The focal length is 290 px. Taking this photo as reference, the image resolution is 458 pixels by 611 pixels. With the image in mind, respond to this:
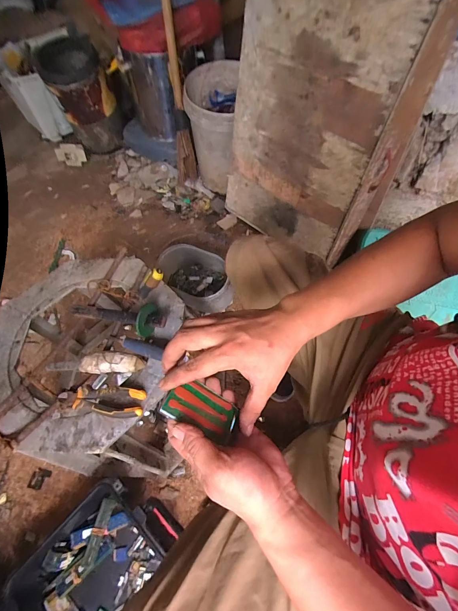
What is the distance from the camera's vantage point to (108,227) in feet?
3.976

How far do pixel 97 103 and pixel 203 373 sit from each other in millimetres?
1443

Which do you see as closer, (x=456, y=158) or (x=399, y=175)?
(x=456, y=158)

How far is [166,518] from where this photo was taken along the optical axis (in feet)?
2.114

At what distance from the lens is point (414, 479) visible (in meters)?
0.220

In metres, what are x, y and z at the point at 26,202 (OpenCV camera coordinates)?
(-0.892, -0.457, 1.284)

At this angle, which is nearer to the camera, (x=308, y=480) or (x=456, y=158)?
(x=308, y=480)

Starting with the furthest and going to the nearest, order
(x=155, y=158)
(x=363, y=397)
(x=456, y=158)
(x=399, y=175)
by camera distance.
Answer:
1. (x=155, y=158)
2. (x=399, y=175)
3. (x=456, y=158)
4. (x=363, y=397)

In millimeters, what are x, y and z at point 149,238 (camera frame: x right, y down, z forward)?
(-309, -260, 1118)

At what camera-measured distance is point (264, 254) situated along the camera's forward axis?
1.541 ft

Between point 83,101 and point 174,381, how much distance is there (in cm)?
143.2

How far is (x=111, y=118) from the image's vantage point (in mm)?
1300

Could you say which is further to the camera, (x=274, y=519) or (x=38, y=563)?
(x=38, y=563)

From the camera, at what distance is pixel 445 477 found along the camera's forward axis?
0.661 ft

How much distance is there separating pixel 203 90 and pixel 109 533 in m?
1.517

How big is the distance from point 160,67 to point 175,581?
5.158 feet

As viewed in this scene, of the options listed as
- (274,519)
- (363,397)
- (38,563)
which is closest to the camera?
(274,519)

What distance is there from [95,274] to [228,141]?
74.5 centimetres

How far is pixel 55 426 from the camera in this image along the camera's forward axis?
0.502 meters

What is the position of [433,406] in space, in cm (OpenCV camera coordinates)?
(17.4, 8.6, 24.1)

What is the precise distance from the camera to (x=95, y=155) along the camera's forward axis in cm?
145.1

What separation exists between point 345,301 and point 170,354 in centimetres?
19.2

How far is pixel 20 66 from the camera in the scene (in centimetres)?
133.2
